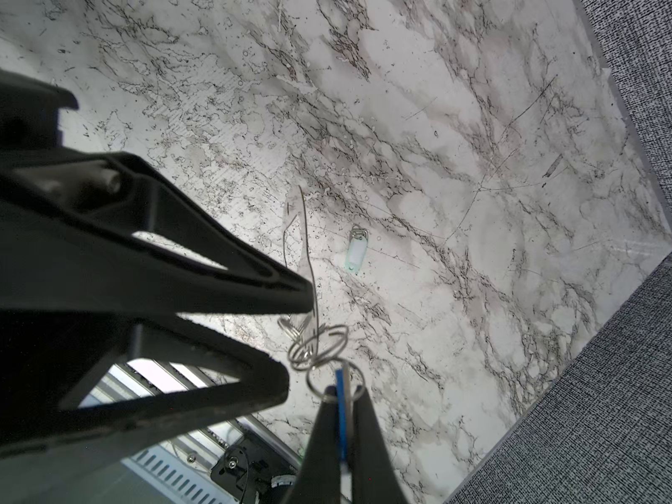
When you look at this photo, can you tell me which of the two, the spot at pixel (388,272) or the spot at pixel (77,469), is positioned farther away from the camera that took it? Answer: the spot at pixel (388,272)
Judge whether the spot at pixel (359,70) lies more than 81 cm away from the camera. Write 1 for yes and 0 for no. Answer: 0
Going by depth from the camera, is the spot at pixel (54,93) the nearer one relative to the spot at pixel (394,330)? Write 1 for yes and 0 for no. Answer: 1
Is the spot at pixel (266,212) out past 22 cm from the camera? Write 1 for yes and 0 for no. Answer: 1
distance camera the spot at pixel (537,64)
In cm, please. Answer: approx. 38.4 cm
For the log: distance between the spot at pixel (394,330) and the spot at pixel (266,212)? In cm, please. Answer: approx. 23.5 cm
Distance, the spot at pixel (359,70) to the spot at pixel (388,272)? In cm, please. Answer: approx. 24.8 cm
